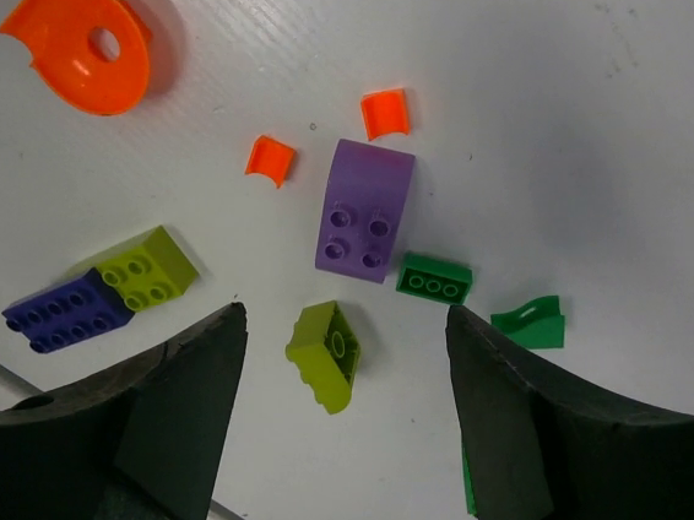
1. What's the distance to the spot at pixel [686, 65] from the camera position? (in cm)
15.8
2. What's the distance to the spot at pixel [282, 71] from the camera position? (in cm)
18.4
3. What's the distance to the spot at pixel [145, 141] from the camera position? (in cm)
21.2
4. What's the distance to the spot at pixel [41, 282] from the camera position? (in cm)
27.4
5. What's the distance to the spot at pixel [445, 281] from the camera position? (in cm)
21.7
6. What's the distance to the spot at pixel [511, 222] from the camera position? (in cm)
20.3
